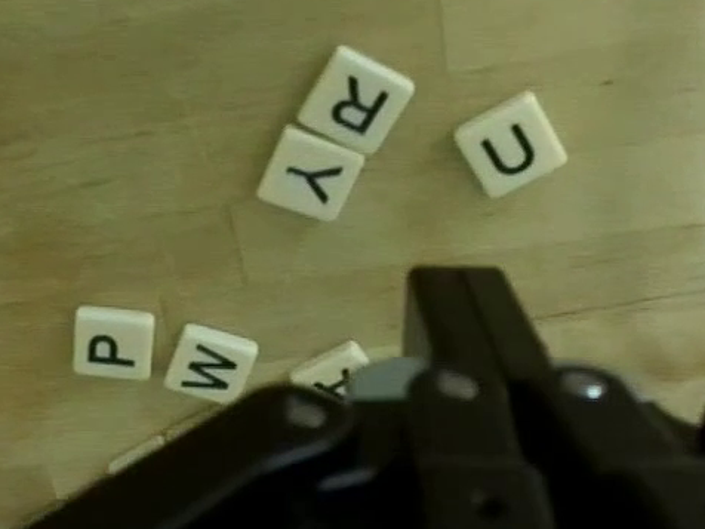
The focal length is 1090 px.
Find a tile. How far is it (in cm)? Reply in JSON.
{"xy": [505, 140], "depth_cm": 23.2}
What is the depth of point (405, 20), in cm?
22.3
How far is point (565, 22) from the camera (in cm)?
22.3
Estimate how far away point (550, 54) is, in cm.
22.7
